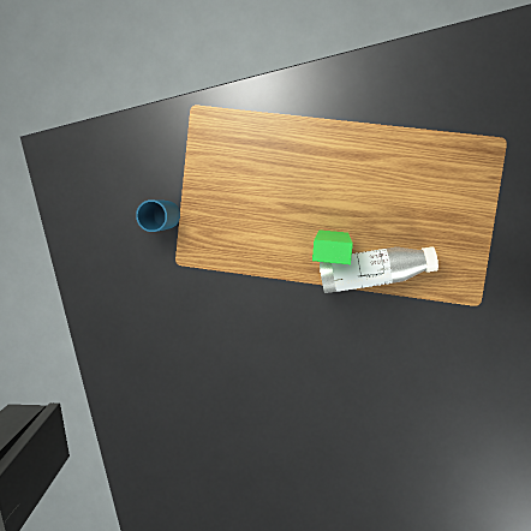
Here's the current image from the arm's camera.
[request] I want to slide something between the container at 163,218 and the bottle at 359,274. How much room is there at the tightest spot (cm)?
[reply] 19.3
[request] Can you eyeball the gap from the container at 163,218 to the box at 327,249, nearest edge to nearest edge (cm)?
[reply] 18.6
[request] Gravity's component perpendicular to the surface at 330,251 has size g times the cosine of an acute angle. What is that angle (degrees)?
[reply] 0
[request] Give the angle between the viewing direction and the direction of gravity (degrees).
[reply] 13
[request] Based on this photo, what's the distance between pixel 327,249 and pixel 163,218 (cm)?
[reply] 26.2
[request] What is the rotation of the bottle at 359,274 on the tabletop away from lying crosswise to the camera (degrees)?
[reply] 10
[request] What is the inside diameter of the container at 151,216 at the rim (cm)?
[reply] 3.5
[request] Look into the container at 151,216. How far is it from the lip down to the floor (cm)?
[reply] 4.6
